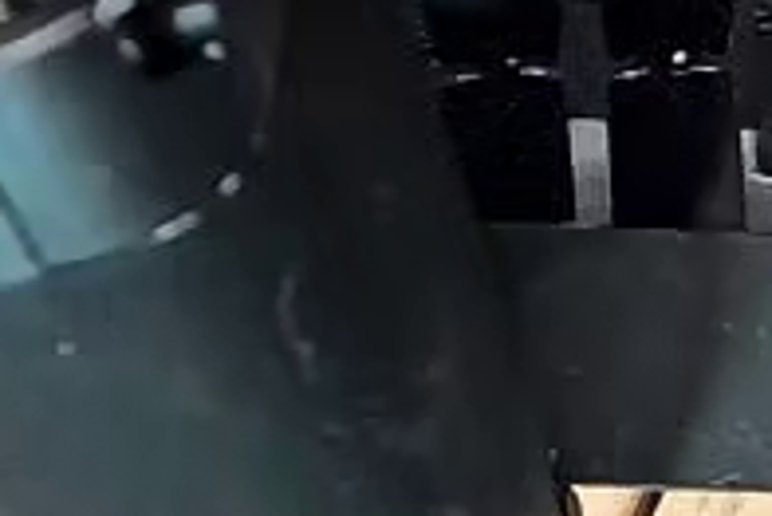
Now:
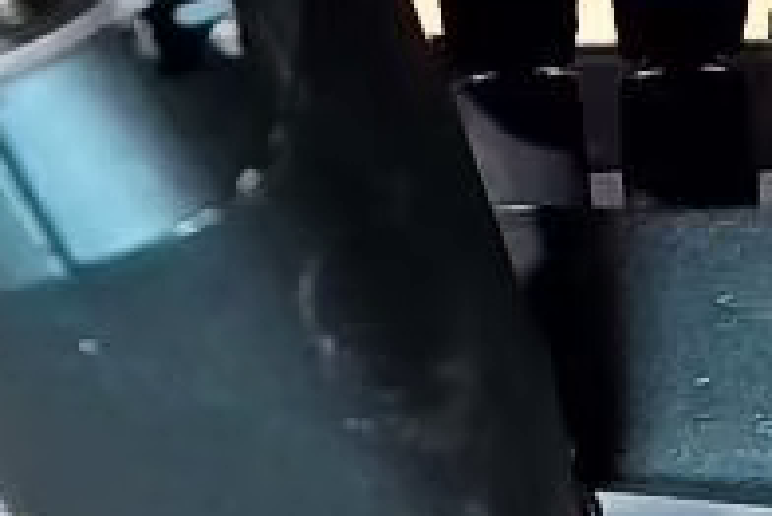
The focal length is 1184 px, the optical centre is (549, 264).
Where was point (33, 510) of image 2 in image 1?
on the gripper
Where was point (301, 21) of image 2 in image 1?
on the gripper
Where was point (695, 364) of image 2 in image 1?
moved
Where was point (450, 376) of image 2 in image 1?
on the gripper
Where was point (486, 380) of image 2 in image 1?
on the gripper
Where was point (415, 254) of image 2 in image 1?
on the gripper
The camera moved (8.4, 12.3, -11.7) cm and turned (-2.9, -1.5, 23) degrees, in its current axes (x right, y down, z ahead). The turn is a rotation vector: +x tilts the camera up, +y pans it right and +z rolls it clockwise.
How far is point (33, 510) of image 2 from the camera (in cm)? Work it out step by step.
Match in image 1: it moves with the camera, so can't triangulate
Depth ≈ 7.8 cm
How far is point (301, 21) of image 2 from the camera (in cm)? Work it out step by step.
Match in image 1: it moves with the camera, so can't triangulate
Depth ≈ 6.6 cm
